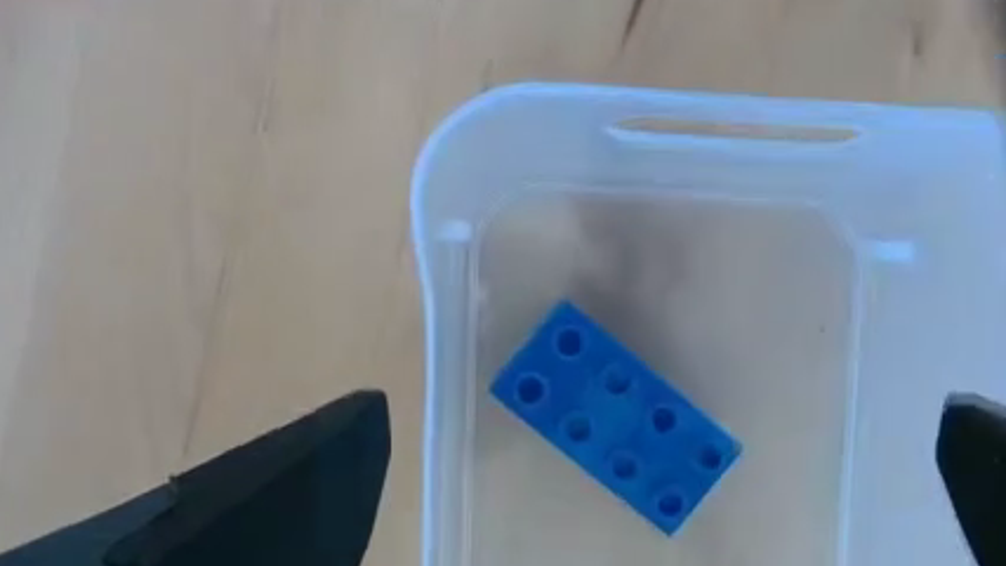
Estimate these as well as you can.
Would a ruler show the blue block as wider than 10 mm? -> yes
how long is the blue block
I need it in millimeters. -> 63
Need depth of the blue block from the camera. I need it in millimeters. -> 198
